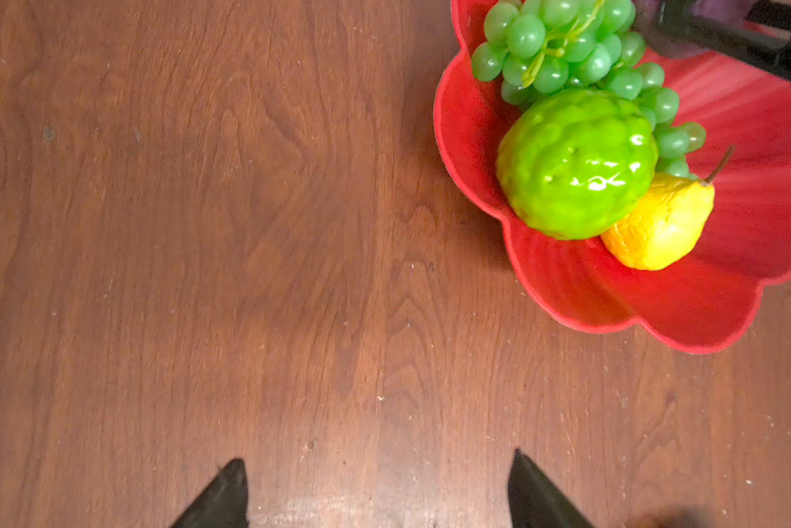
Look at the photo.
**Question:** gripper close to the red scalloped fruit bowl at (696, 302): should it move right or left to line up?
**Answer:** right

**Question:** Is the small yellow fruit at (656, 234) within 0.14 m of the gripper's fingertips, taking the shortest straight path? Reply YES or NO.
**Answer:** NO

